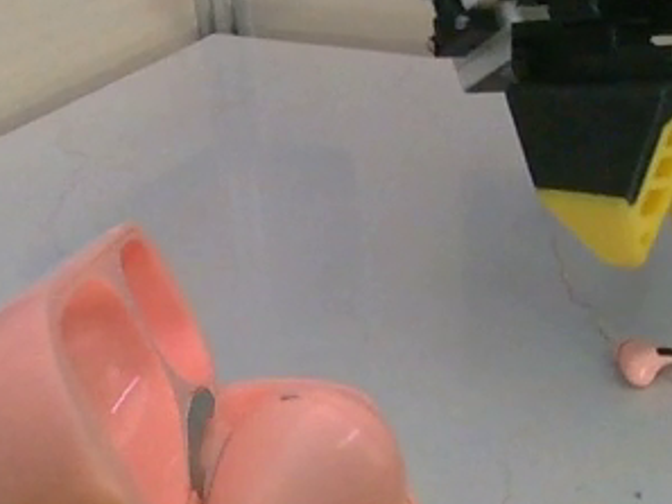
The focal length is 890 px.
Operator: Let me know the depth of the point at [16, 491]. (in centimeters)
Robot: Close to 6.0 cm.
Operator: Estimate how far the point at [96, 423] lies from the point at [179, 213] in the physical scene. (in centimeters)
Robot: Roughly 43.7 cm.
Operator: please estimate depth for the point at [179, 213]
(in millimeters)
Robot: The point at [179, 213] sits about 491 mm away.
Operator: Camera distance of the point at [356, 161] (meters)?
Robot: Maybe 0.533 m.
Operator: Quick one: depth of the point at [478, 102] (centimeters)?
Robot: That's 59.6 cm.
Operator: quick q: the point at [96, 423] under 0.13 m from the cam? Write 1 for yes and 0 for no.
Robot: 1
